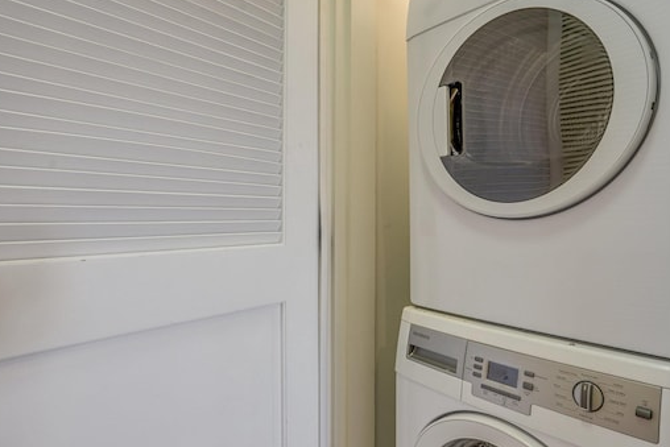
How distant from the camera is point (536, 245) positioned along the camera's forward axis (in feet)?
2.51

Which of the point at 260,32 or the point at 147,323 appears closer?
the point at 147,323

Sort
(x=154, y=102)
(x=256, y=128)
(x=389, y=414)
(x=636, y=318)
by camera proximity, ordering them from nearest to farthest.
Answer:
(x=636, y=318) < (x=154, y=102) < (x=256, y=128) < (x=389, y=414)

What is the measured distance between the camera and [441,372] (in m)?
0.87

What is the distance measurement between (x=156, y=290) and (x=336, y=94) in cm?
70

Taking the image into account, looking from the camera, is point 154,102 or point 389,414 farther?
point 389,414

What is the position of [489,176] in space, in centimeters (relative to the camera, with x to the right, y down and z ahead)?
(35, -11, 85)

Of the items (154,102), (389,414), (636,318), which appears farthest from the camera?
(389,414)

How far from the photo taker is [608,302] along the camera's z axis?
67 cm

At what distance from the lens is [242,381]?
934 mm

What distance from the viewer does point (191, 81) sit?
32.6 inches

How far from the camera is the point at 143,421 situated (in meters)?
0.77

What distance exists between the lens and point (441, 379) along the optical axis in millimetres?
867

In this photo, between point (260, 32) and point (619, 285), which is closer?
point (619, 285)

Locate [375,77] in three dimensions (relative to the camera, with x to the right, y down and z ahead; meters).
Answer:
(0.12, -0.45, 1.16)

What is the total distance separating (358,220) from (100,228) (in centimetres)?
65

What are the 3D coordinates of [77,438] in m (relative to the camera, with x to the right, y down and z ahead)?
(-0.46, 0.38, 0.69)

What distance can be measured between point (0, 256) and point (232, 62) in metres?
0.60

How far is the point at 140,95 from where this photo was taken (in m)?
0.75

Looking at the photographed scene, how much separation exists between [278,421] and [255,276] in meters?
0.40

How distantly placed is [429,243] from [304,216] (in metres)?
0.35

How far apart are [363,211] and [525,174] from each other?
468 millimetres

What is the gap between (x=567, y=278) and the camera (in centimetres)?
72
